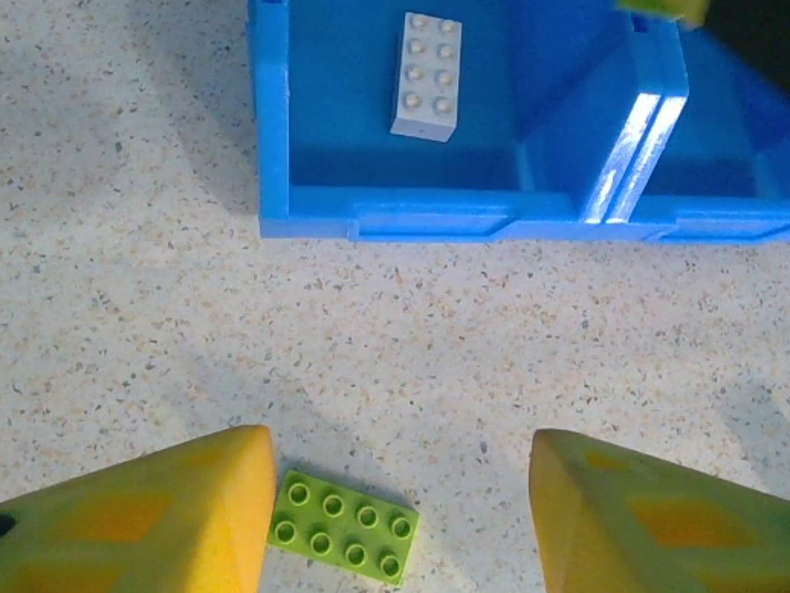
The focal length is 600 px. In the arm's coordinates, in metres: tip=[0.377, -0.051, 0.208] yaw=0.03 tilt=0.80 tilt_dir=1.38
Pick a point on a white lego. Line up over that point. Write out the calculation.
White lego: at (427, 77)
Where the gripper would land: (312, 437)
Error right in the picture: about 0.049 m
Error up in the picture: about 0.180 m
Picture right, in the arm's axes = (cos(yaw), sin(yaw)) = (cos(0.03), sin(0.03)) = (1.000, 0.030)
Picture up, in the arm's axes = (-sin(yaw), cos(yaw)) = (-0.030, 1.000)
Move = error right * picture right + error up * picture up = 0.049 * (1.000, 0.030) + 0.180 * (-0.030, 1.000) = (0.044, 0.181) m
New position = tip + move = (0.377, -0.051) + (0.044, 0.181) = (0.421, 0.130) m
Length of the move = sqrt(0.044^2 + 0.181^2) = 0.186 m
Already lined up (within 0.02 m)? 0.186 >= 0.02, so no
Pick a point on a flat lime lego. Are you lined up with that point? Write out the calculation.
Flat lime lego: at (344, 526)
Where the gripper would land: (312, 437)
Error right in the picture: about 0.015 m
Error up in the picture: about -0.037 m
Picture right, in the arm's axes = (cos(yaw), sin(yaw)) = (cos(0.03), sin(0.03)) = (1.000, 0.030)
Picture up, in the arm's axes = (-sin(yaw), cos(yaw)) = (-0.030, 1.000)
Move = error right * picture right + error up * picture up = 0.015 * (1.000, 0.030) + (-0.037) * (-0.030, 1.000) = (0.016, -0.037) m
New position = tip + move = (0.377, -0.051) + (0.016, -0.037) = (0.393, -0.088) m
Length of the move = sqrt(0.016^2 + (-0.037)^2) = 0.040 m
Lined up (within 0.02 m)? 0.040 >= 0.02, so no
